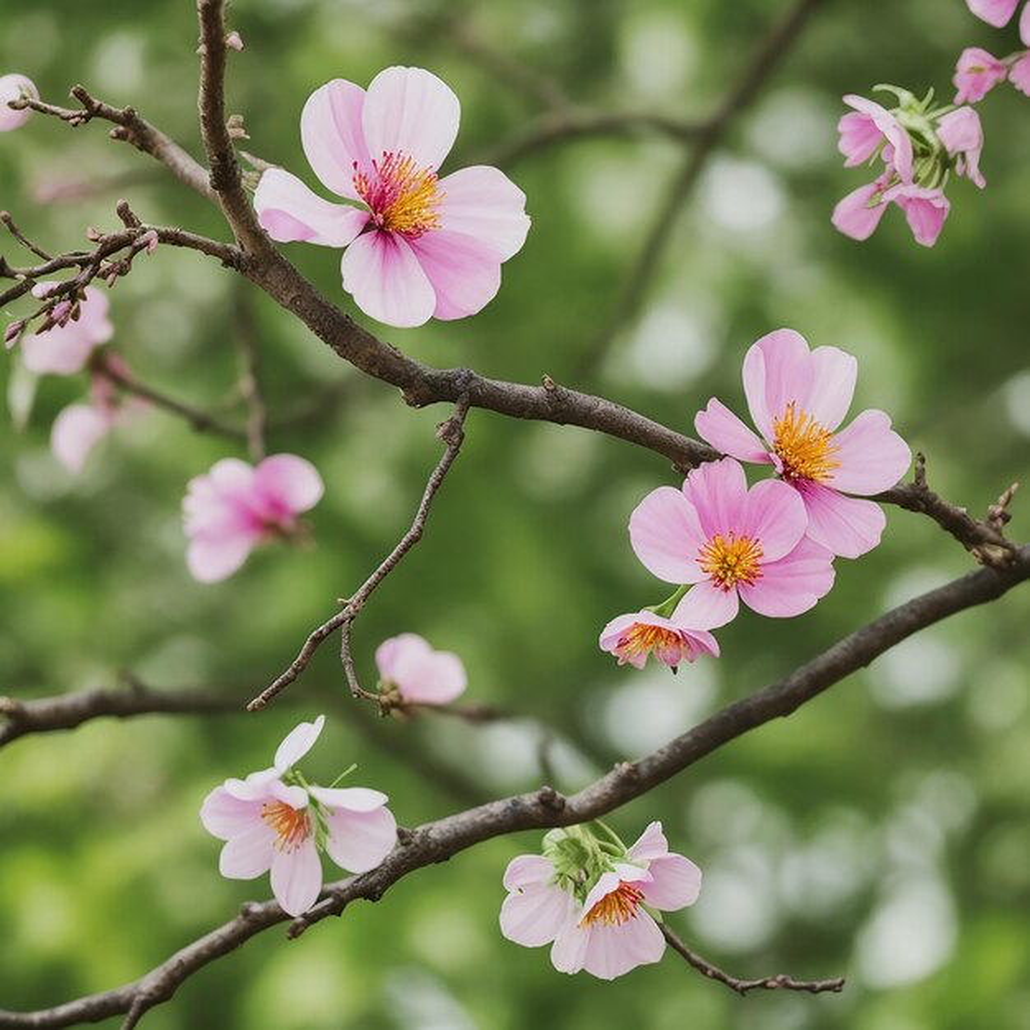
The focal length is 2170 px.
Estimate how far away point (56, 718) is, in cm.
43.3
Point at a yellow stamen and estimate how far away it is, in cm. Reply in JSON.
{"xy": [803, 446], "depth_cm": 35.9}
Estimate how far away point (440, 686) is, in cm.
46.7
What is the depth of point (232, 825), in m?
0.363
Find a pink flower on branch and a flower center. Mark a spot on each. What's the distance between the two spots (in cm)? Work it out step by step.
Pink flower on branch: pixel (399, 199), depth ~ 34.8 cm
Flower center: pixel (400, 194), depth ~ 34.8 cm
Difference across the image ~ 0.1 cm
Depth difference = 34.8 - 34.8 = 0.0 cm
Total distance = sqrt(difference across the image**2 + depth difference**2) = sqrt(0.1**2 + 0.0**2) = 0.1 cm
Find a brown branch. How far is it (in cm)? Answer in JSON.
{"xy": [385, 566], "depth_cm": 31.5}
